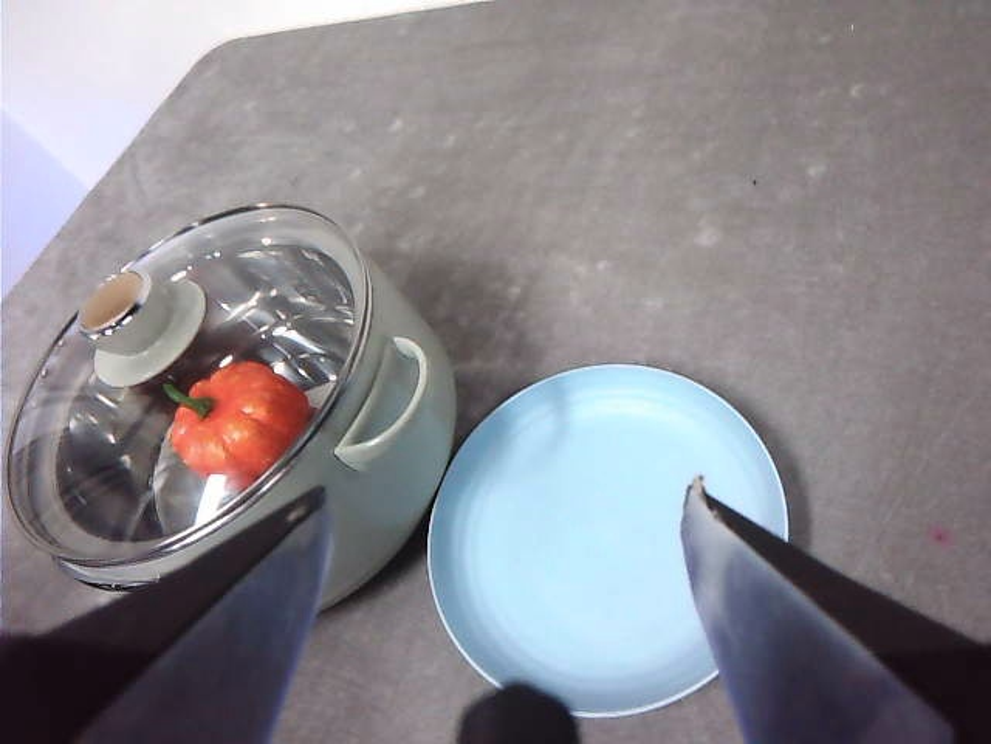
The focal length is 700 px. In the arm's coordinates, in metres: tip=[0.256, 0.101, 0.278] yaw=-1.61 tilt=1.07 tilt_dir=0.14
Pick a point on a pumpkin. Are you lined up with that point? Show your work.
Pumpkin: pixel (237, 420)
Going straight down, the gripper lands: below the picture
Error right in the picture ≈ -0.214 m
Error up in the picture ≈ 0.167 m
Picture right, in the arm's axes = (cos(yaw), sin(yaw)) = (cos(-1.61), sin(-1.61)) = (-0.039, -0.999)
Picture up, in the arm's axes = (-sin(yaw), cos(yaw)) = (0.999, -0.039)
Move = error right · picture right + error up · picture up = -0.214 · (-0.039, -0.999) + 0.167 · (0.999, -0.039) = (0.175, 0.207) m
Target = tip + move = (0.256, 0.101) + (0.175, 0.207) = (0.431, 0.308) m
Distance to move = √(0.175² + 0.207²) = 0.271 m
Lined up (within 0.02 m)? 0.271 ≥ 0.02, so no
